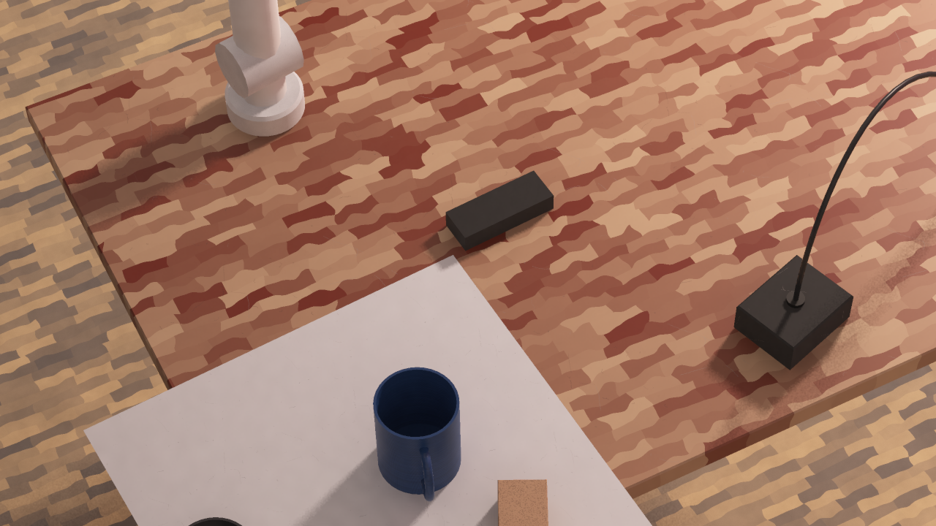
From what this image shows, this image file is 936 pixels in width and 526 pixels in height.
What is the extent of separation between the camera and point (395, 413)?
2.45 m

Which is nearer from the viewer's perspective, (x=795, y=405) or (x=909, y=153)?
(x=795, y=405)

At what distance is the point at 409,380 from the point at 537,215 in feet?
1.10

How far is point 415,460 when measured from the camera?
237.3 cm

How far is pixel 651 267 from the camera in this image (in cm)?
260.7

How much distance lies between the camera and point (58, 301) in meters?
3.53

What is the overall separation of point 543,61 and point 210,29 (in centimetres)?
120.3

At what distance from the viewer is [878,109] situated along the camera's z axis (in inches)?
94.19

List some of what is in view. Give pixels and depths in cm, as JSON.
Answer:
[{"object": "mug", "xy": [417, 415], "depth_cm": 246.3}]

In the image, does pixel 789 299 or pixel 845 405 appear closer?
pixel 789 299

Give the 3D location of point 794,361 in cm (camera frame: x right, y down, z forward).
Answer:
(36.2, 10.9, 250.9)

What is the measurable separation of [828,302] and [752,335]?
9.3 centimetres

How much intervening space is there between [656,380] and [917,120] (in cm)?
50.1

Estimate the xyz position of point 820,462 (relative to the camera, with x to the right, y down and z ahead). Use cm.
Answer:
(51.9, 29.4, 333.1)

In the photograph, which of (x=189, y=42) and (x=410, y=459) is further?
(x=189, y=42)

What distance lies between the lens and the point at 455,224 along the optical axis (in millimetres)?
2616

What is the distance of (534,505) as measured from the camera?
7.776ft

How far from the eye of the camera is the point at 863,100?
275.4 cm
